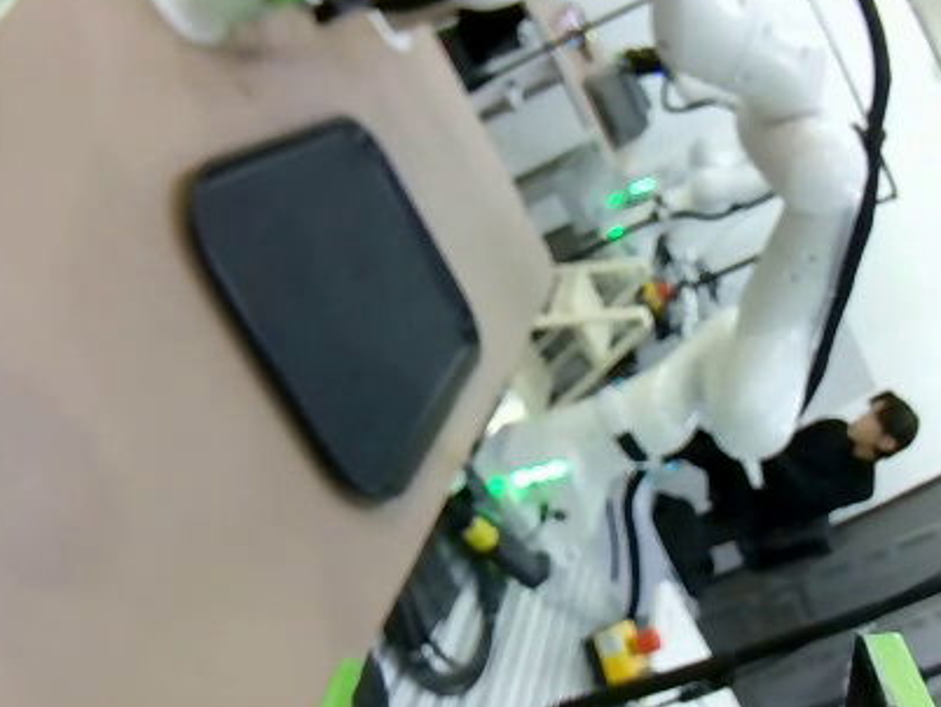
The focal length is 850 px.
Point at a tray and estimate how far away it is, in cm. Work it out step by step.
Pixel: (333, 300)
Opposite edges: (258, 148), (427, 450)
Apparent size = √((427 - 258)² + (450 - 148)²) = 346 px
True size ≈ 26.9 cm
Distance from the camera = focal length × true size / apparent size = 850 × 26.9 / 346 = 66.1 cm
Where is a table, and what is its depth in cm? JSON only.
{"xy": [8, 499], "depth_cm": 30.9}
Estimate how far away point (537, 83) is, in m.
2.299
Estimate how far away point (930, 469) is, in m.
3.988
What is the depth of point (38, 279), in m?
0.367
